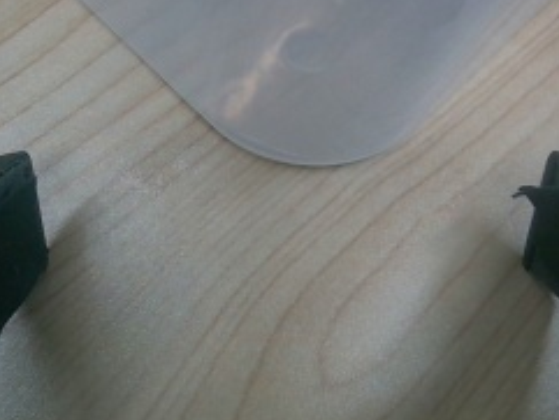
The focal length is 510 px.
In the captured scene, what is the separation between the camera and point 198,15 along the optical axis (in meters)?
0.116

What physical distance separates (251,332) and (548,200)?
55 millimetres

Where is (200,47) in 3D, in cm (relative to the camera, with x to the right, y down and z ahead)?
(-1.8, -3.7, 11.3)

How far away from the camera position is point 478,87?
11.5cm

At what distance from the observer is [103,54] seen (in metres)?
0.112

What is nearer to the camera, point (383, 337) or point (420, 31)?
point (383, 337)

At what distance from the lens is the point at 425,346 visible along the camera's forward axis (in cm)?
9.5

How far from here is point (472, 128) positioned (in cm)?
11.1

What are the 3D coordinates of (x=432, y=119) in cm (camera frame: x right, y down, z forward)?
(3.3, -2.0, 11.1)

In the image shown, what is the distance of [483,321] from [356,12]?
0.073 m

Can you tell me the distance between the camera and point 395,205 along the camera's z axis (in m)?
0.104

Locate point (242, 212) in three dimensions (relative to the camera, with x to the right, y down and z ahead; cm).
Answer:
(-0.8, 0.0, 10.1)

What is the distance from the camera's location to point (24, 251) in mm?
78

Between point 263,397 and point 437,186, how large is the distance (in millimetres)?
54

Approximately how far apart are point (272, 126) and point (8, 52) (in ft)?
0.209

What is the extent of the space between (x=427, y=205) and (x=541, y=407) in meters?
0.041

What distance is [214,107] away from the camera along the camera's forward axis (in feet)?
0.354

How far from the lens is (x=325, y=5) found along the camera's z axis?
0.389 feet

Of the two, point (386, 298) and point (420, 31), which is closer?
point (386, 298)

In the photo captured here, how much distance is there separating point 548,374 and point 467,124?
0.052 meters
